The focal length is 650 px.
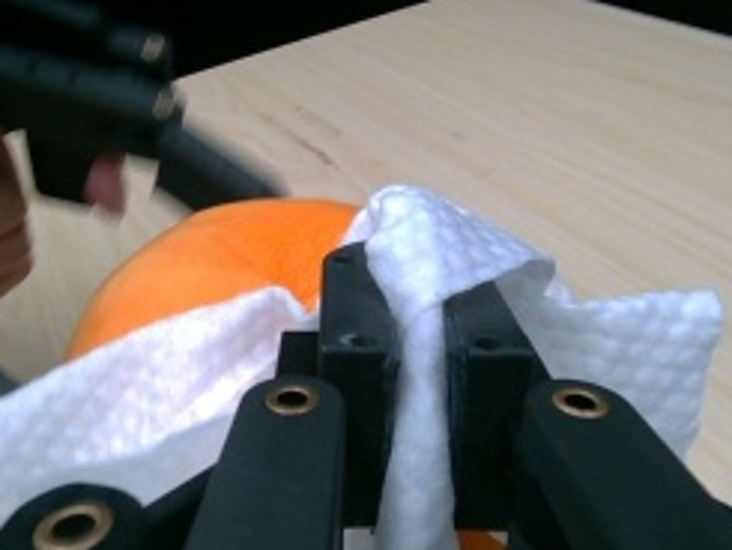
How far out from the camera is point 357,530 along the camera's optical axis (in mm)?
81

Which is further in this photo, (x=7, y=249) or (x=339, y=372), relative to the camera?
(x=7, y=249)

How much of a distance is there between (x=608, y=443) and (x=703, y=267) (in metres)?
0.273

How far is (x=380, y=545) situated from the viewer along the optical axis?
7.8 cm

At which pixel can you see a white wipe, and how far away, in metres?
(147, 413), 0.093 metres

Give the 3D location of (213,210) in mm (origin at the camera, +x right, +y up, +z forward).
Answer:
(-34, 14, 141)

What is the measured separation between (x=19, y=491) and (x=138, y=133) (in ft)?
0.309

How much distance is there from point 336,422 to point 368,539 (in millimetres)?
24

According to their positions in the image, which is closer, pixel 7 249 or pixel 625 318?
pixel 625 318

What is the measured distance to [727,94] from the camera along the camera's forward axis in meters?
0.432

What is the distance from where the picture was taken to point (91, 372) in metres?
0.090

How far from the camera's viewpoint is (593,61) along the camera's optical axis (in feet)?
1.594

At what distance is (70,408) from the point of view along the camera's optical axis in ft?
0.292

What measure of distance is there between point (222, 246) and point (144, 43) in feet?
0.262

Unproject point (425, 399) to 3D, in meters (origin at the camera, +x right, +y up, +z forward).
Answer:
(0.007, -0.015, 0.082)

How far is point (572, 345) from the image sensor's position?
102 millimetres

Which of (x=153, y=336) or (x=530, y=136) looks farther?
(x=530, y=136)

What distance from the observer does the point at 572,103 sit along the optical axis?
0.434 meters
